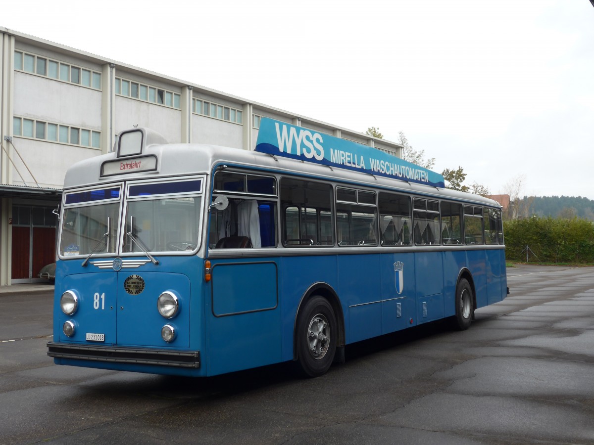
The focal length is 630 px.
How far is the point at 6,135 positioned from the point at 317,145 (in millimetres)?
24638

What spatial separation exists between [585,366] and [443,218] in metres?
4.29

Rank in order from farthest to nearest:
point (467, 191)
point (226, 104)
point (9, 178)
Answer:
point (467, 191) → point (226, 104) → point (9, 178)

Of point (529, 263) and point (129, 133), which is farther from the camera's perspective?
point (529, 263)

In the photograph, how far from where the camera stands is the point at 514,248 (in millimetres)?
54750

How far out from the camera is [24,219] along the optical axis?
30172mm

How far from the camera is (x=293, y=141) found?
831cm

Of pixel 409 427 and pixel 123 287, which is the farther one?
pixel 123 287

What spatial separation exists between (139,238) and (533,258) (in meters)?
51.6

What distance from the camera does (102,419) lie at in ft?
20.0

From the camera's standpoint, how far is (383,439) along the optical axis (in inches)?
211

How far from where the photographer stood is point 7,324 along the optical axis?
15.0m

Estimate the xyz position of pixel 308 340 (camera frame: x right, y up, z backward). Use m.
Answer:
(0.14, -1.47, -7.87)

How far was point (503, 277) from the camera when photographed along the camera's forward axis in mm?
15273

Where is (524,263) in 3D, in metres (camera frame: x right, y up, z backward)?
(19.29, -3.46, -53.34)

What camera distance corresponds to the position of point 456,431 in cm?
560

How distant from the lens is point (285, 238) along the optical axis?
7.64 m

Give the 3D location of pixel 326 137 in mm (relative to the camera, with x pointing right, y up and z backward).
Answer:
(429, 1223, -9031)

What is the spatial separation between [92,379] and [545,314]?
11.3 m

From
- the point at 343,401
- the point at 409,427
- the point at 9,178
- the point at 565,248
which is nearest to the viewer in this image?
the point at 409,427

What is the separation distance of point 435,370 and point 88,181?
16.7ft

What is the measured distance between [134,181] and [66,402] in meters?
2.53

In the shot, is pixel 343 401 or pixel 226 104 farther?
pixel 226 104
